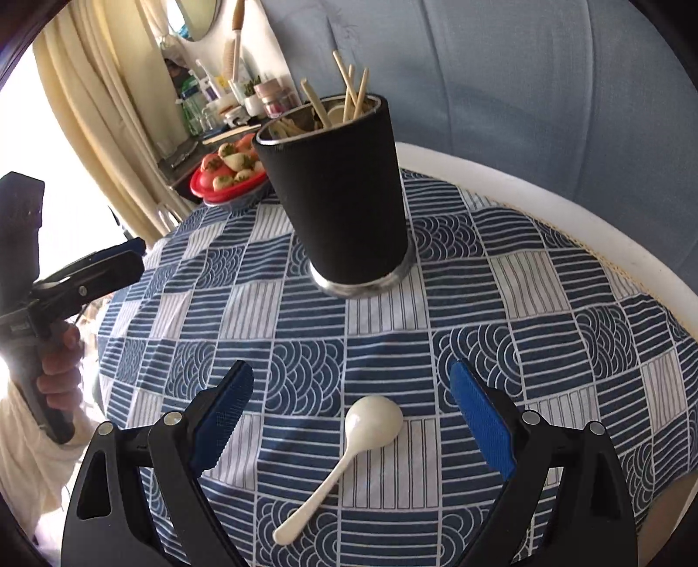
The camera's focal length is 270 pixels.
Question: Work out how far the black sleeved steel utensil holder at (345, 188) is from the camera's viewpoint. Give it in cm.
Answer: around 17.3 cm

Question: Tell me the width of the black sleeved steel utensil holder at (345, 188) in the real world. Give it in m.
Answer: around 0.095 m

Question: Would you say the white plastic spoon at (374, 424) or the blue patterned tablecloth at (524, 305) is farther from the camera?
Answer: the blue patterned tablecloth

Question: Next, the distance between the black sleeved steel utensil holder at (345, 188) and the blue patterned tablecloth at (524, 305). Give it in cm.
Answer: around 18.8 cm

